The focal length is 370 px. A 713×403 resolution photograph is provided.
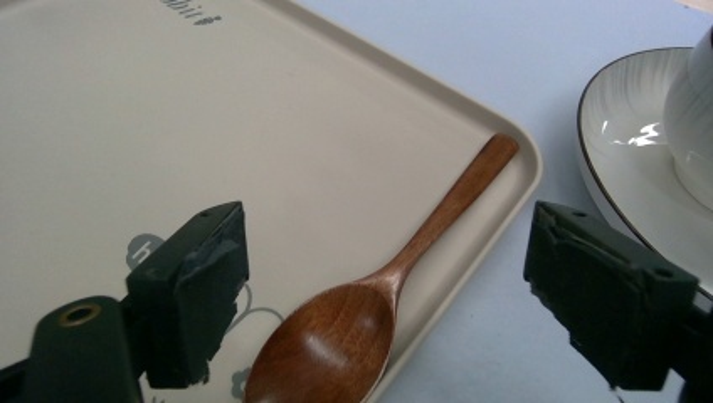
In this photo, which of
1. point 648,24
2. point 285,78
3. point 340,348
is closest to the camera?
point 340,348

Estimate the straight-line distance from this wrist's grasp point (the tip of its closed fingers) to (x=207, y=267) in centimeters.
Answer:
5.5

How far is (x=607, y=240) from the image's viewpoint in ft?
0.243

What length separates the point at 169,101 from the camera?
0.226m

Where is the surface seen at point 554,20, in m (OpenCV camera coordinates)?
(0.157, -0.143, 0.287)

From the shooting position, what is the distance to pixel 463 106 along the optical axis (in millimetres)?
219

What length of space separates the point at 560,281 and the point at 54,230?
216mm

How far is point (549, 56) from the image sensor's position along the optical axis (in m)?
0.262

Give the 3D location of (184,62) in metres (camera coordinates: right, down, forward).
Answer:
(-0.116, -0.094, 0.246)

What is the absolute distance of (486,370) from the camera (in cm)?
15.0

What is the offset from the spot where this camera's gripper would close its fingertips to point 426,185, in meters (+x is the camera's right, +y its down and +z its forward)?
(0.029, -0.015, 0.084)

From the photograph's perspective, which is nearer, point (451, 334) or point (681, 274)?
point (681, 274)

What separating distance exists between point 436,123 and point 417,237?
8.2 centimetres

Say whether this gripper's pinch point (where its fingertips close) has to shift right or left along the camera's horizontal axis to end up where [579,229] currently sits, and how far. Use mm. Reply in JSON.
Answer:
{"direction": "right", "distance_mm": 40}

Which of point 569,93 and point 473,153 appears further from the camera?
point 569,93

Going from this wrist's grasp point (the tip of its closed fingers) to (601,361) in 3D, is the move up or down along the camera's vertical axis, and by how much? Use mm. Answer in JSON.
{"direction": "down", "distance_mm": 26}

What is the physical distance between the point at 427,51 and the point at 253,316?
212 millimetres

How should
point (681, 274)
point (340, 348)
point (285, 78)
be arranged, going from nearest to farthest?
point (681, 274) → point (340, 348) → point (285, 78)

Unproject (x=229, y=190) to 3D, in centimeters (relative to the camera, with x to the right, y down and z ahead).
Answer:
(-6.6, -0.5, 19.2)

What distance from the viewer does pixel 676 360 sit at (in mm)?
64

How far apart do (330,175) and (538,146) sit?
0.124 meters

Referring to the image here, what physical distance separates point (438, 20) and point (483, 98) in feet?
0.292

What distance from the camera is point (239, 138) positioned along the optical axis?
0.691 ft

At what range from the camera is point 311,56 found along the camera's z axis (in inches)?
9.90

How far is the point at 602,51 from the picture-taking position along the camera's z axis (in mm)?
267

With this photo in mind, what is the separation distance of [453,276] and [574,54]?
20.5cm

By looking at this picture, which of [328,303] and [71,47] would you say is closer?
[328,303]
